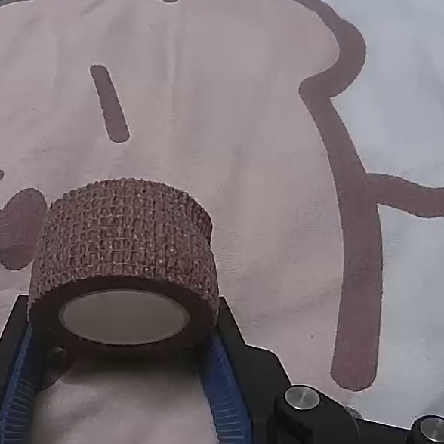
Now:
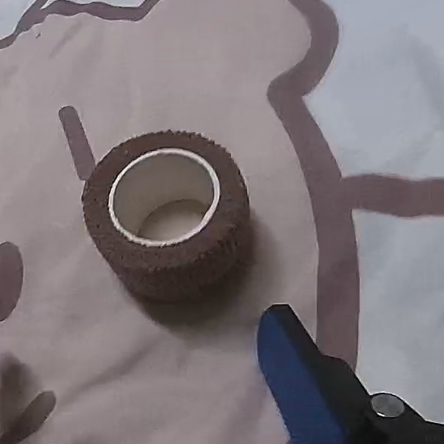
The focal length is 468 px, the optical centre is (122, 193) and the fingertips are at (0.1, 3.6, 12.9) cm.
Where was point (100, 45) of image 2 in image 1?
[133, 16]
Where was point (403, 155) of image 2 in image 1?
[423, 165]
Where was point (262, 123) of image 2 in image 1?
[293, 114]
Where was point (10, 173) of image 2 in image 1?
[33, 118]
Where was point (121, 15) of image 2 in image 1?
out of view
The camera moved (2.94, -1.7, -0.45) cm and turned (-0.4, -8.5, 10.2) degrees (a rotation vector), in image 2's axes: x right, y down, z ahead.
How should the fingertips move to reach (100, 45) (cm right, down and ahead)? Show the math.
Match in image 1: (133, 16)
Lens distortion: large, but it mostly cancels out here
With the camera's turn undone = (133, 16) rotated by (0.4, 8.5, -10.2) degrees = (170, 5)
Disparity in x = 170 − 100 = 70 px
Pixels from centre = 170 − 122 = 48 px
Depth = (focal length × move right − pixels from centre × move ahead) ÷ disparity = (468 × 2.94 − 48 × (-0.45)) ÷ 70 = (1375.92 − (-21.6)) ÷ 70 = 1397.52 ÷ 70 = 20.0 cm
Right of the camera ≈ -1.0 cm
Down from the camera ≈ -6.6 cm
From the fingertips = (right, down, depth) − fingertips = (-1.0, -6.6, 20.0) − (0.1, 3.6, 12.9) = (-1.1, -10.2, 7.1) cm
Between the fingers? no
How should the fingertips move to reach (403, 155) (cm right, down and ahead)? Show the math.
Match in image 1: (423, 165)
Lens distortion: too large to triangulate
Estimated depth ≈ 11.5 cm
Right of the camera ≈ 8.0 cm
Down from the camera ≈ -1.1 cm
From the fingertips = (right, down, depth) − fingertips = (8.0, -1.1, 11.5) − (0.1, 3.6, 12.9) = (7.9, -4.7, -1.4) cm
Between the fingers? no
